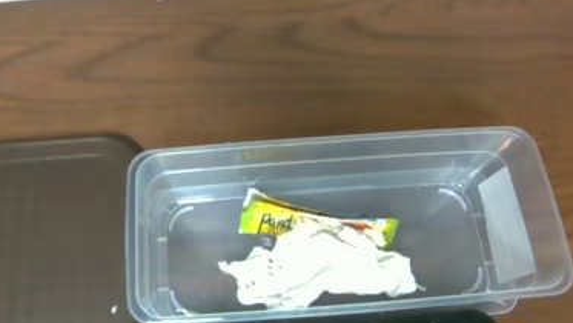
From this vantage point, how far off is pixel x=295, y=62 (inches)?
About 21.6 inches from the camera.
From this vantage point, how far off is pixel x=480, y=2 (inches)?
About 23.6 inches from the camera.
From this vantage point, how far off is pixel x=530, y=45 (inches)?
About 22.9 inches from the camera.
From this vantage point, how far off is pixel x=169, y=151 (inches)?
About 14.9 inches from the camera.
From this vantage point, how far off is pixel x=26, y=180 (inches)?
About 18.3 inches from the camera.
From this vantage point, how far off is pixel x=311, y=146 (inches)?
About 15.9 inches from the camera.
